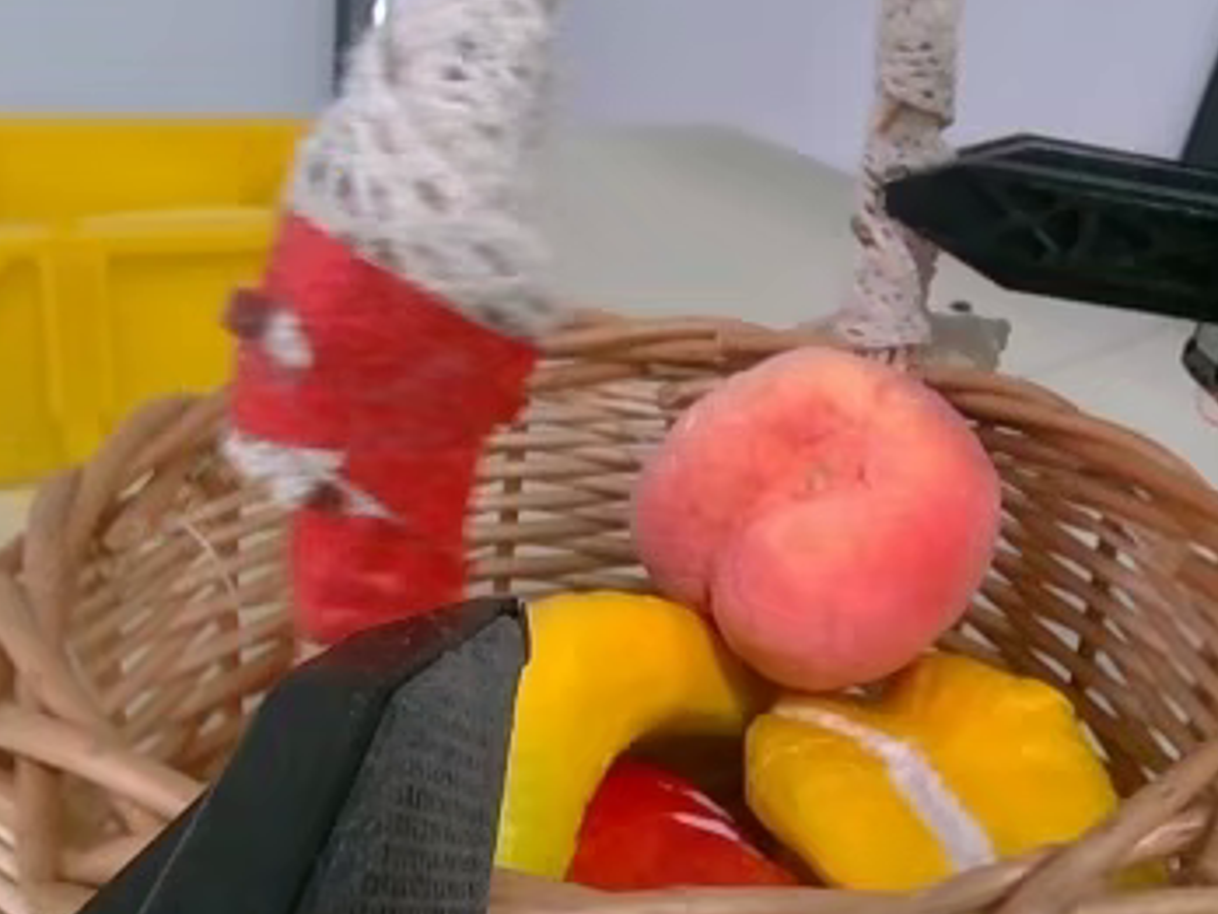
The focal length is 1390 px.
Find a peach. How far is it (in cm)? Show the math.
Location: (817, 509)
Edge pixels: (695, 407), (954, 621)
Apparent size = √((954 − 695)² + (621 − 407)²) = 336 px
True size ≈ 6.0 cm
Distance = focal length × true size / apparent size = 1390 × 6.0 / 336 = 24.8 cm
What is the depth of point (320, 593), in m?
0.157
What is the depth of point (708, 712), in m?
0.246
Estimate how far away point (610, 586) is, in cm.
31.4
